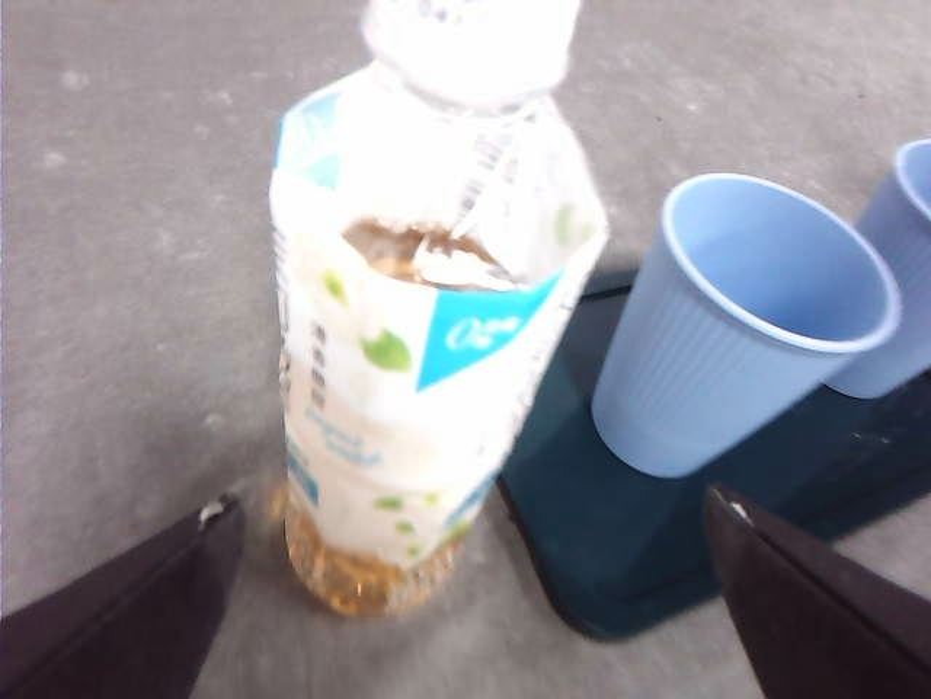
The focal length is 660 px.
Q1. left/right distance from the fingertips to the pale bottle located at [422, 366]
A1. Left: 1.1 centimeters.

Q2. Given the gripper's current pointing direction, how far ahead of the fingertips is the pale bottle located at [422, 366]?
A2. About 0.5 centimeters.

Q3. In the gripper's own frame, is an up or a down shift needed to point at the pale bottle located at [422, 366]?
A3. Up.

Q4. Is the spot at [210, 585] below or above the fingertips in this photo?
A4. Below.

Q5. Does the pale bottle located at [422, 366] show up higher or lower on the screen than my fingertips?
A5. Higher.

